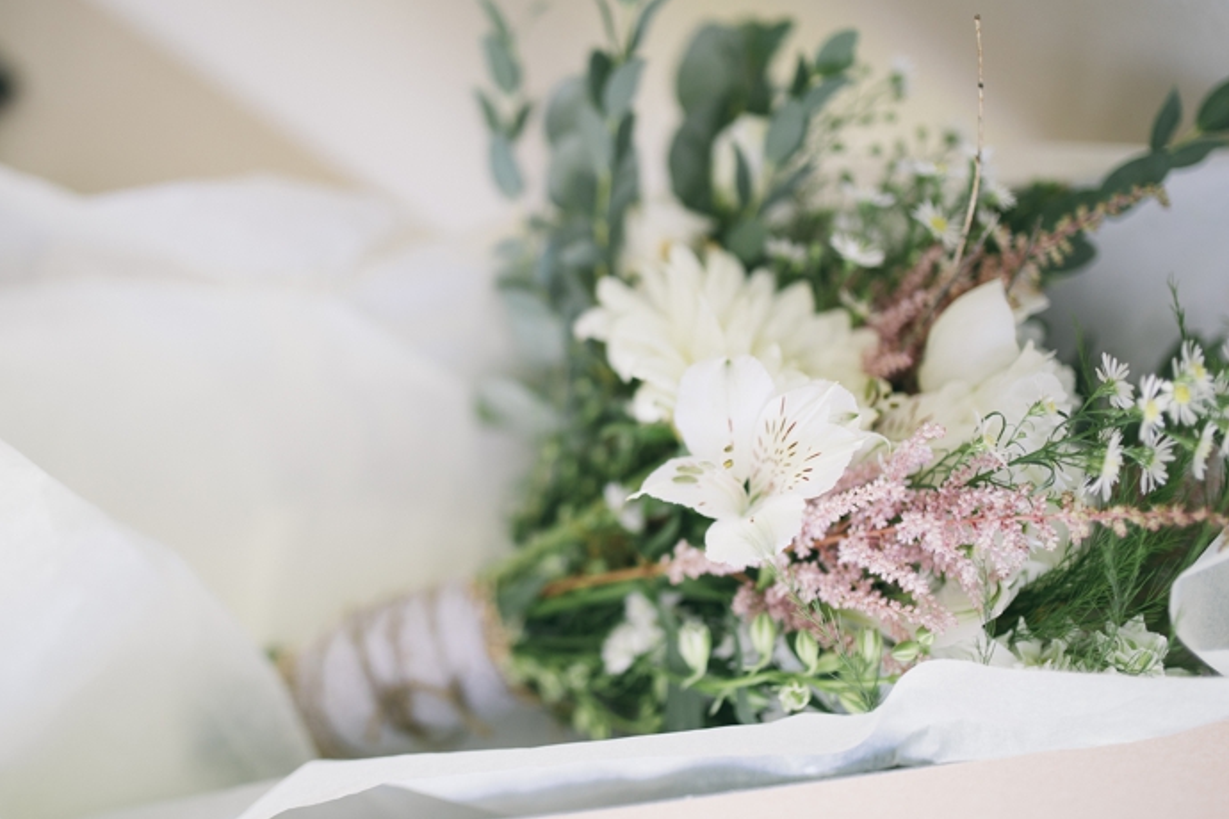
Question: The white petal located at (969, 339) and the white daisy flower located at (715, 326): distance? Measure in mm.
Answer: 72 millimeters

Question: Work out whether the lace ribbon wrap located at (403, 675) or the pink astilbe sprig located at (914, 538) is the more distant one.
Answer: the lace ribbon wrap

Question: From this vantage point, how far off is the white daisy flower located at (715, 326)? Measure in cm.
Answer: 33.8 centimeters

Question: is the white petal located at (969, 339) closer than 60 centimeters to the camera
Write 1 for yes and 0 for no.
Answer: 1

